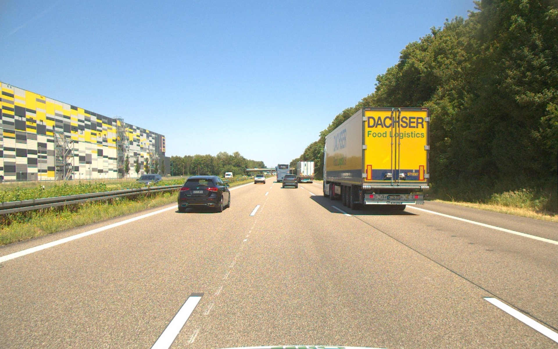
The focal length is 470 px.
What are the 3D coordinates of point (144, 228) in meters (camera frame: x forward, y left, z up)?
(13.42, 3.98, -1.54)

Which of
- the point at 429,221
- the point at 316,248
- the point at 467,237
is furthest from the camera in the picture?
the point at 429,221

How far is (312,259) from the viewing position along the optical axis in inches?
340

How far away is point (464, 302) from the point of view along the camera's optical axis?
5.71 meters

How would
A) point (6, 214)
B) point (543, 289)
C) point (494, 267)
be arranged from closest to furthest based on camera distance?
point (543, 289)
point (494, 267)
point (6, 214)

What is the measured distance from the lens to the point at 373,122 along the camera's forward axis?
56.3 ft

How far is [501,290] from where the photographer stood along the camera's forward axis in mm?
6301

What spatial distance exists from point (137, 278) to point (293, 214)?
37.5 feet

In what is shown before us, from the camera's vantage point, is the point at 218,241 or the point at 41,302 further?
the point at 218,241

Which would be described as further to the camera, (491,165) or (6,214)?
(491,165)

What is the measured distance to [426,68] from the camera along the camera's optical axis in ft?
155

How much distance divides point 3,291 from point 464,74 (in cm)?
4182

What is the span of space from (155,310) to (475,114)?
1315 inches

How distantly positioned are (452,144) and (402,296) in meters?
35.1

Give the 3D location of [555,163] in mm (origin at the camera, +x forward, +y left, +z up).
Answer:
(23757, -13783, 424)

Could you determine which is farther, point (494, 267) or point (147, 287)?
point (494, 267)

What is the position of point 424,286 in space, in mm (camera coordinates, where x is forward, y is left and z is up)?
(6553, -1965, -1528)

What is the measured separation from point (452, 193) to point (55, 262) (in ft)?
94.3

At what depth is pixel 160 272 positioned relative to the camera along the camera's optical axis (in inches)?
293

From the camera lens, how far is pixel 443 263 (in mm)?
8158

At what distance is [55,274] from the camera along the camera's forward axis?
727 cm

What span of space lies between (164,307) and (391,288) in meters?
3.01

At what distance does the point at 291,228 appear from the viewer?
1358cm
